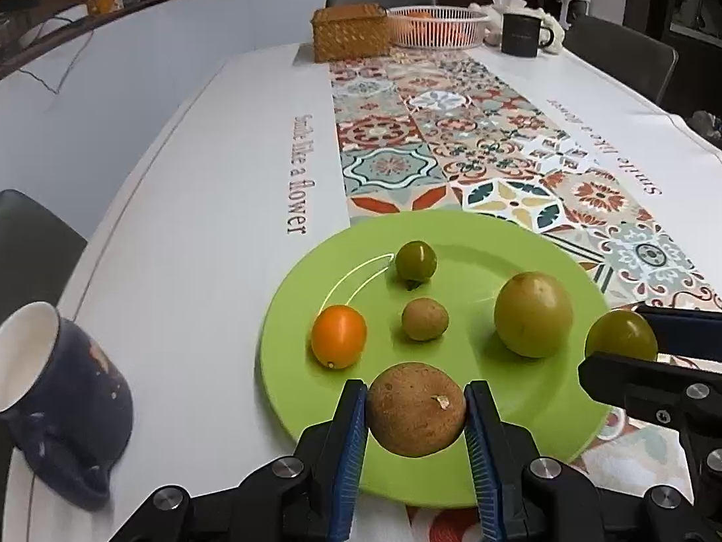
<question>Which side of the small dark green fruit at x=416, y=261, right or left in the camera view, faces away from the large yellow-green fruit at x=532, y=313?</question>
<answer>Left.</answer>
<question>Counting the black mug and the orange fruit at x=339, y=336, how many lie further right in the image than the orange fruit at x=339, y=336: one or none?</question>
<answer>One.</answer>
<question>To bring the black mug horizontally closer to the orange fruit at x=339, y=336, is moving it leftward in the image the wrong way?</question>
<answer>No.</answer>
